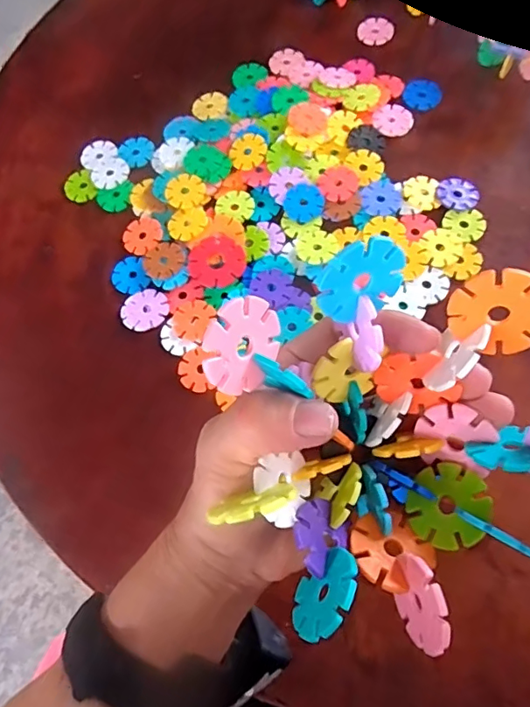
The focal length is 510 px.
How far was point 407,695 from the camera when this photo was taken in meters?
0.278

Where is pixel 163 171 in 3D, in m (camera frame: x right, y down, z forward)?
(-0.085, -0.151, 0.424)

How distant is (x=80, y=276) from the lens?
40.4 cm

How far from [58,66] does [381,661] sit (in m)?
0.551

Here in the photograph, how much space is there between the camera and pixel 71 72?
480 mm

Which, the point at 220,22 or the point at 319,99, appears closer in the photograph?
the point at 319,99

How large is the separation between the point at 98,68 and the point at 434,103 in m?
0.310

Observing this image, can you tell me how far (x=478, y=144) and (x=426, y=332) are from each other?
0.306 metres

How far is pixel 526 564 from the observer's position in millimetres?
293

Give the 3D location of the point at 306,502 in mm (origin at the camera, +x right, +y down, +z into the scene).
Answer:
(16, 57, 196)

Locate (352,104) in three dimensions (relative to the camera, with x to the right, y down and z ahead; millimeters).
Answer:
(73, -209, 429)

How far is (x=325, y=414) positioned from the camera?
0.552 ft

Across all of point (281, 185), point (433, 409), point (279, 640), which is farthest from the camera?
point (281, 185)

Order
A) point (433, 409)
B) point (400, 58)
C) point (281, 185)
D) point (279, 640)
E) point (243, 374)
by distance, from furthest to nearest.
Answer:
point (400, 58), point (281, 185), point (279, 640), point (433, 409), point (243, 374)

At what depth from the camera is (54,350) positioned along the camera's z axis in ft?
1.270

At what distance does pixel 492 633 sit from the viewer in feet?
0.947

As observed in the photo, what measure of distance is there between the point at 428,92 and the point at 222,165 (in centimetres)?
18.8

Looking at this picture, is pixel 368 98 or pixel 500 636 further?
pixel 368 98

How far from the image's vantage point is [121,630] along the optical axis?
210 millimetres

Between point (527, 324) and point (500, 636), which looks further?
point (500, 636)

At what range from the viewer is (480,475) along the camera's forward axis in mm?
198

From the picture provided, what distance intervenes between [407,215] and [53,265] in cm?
28.2

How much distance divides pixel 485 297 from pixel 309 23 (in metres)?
0.432
